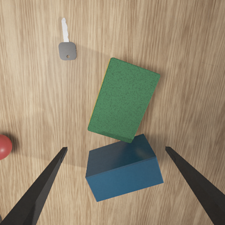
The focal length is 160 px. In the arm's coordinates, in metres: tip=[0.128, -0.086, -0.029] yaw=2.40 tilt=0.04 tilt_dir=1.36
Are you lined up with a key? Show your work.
Key: pixel (67, 45)
Where the gripper would land: (112, 125)
Gap right in the image ≈ -0.061 m
Gap up in the image ≈ 0.103 m
Image right, in the arm's axes = (cos(yaw), sin(yaw)) = (cos(2.40), sin(2.40)) = (-0.737, 0.675)
Image up, in the arm's axes = (-sin(yaw), cos(yaw)) = (-0.675, -0.737)
Move = gap right × image right + gap up × image up = -0.061 × (-0.737, 0.675) + 0.103 × (-0.675, -0.737) = (-0.025, -0.117) m
Target = tip + move = (0.128, -0.086) + (-0.025, -0.117) = (0.103, -0.203) m
Length of the move = √((-0.025)² + (-0.117)²) = 0.120 m
Lined up (within 0.02 m)? 0.120 ≥ 0.02, so no
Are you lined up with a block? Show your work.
Block: pixel (122, 168)
Where the gripper would land: (112, 125)
Gap right in the image ≈ 0.011 m
Gap up in the image ≈ -0.045 m
Image right, in the arm's axes = (cos(yaw), sin(yaw)) = (cos(2.40), sin(2.40)) = (-0.737, 0.675)
Image up, in the arm's axes = (-sin(yaw), cos(yaw)) = (-0.675, -0.737)
Move = gap right × image right + gap up × image up = 0.011 × (-0.737, 0.675) + (-0.045) × (-0.675, -0.737) = (0.022, 0.041) m
Target = tip + move = (0.128, -0.086) + (0.022, 0.041) = (0.150, -0.045) m
Length of the move = √(0.022² + 0.041²) = 0.047 m
Lined up (within 0.02 m)? 0.047 ≥ 0.02, so no
